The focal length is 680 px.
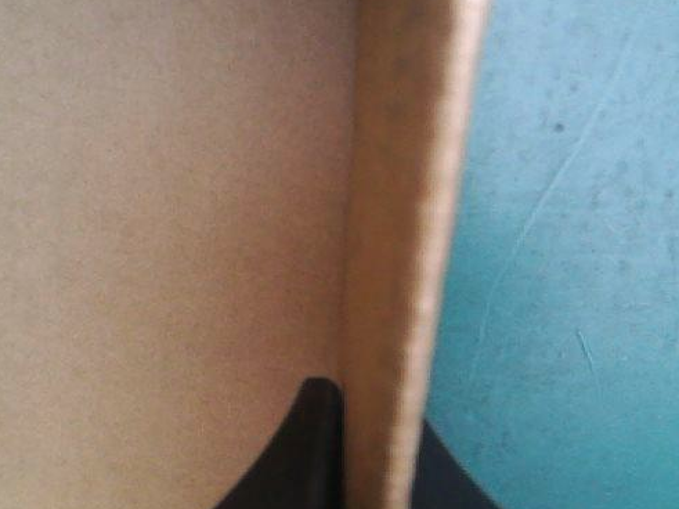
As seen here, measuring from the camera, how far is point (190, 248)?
16.3 cm

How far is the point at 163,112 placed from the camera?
0.510 ft

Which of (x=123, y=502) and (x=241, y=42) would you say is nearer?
(x=241, y=42)

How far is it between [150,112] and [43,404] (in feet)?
0.257

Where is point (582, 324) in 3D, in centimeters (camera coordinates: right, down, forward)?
(6.1, 1.7, 17.0)

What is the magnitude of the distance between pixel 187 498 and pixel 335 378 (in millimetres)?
50

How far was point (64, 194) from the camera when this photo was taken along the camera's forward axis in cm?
16.1

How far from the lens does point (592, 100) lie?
159 millimetres

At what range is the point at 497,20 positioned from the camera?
15.6cm

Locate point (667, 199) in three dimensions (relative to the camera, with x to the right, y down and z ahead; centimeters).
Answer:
(7.8, -1.3, 16.3)

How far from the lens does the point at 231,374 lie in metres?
0.170

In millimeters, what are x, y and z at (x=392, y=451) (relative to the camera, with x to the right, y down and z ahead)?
(7, 25, 87)

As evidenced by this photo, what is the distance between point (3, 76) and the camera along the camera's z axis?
155mm

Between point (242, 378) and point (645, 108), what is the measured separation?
11.6cm

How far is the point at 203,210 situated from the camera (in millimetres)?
161

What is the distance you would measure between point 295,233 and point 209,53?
0.147 ft

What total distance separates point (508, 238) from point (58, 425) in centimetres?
12.1

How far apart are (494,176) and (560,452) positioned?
74 millimetres

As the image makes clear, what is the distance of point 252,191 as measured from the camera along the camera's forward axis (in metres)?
0.160
